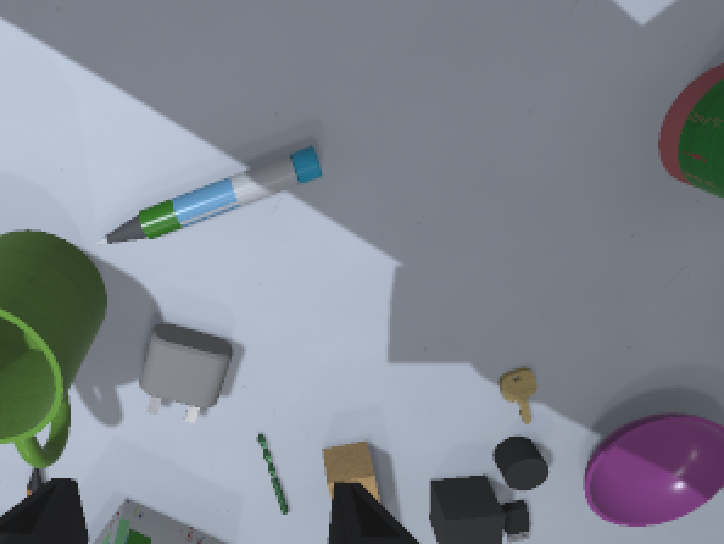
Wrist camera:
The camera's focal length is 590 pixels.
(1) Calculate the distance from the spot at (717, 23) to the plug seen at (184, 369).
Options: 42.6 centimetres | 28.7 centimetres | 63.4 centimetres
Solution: 28.7 centimetres
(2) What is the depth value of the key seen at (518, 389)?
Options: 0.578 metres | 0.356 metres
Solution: 0.356 metres
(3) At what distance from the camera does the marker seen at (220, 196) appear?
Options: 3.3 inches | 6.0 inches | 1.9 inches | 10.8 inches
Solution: 10.8 inches
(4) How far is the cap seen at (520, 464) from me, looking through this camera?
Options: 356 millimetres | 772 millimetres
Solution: 356 millimetres
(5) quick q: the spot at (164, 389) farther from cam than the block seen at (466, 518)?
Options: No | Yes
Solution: No
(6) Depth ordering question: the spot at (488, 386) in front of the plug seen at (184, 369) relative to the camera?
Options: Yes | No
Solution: No
